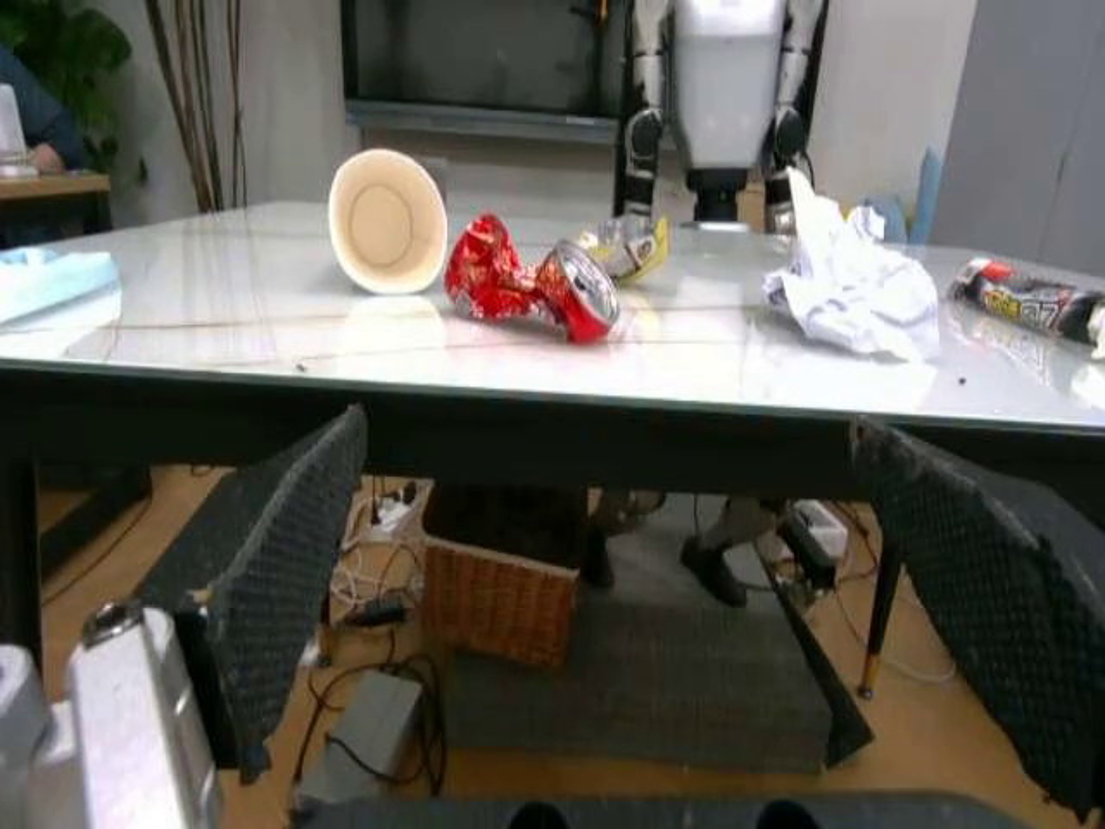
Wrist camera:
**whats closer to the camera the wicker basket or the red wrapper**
Looking at the wicker basket and the red wrapper, what sits nearer the lens is the red wrapper.

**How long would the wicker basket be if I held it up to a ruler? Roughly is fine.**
The span of the wicker basket along its longest direction is 290 millimetres.

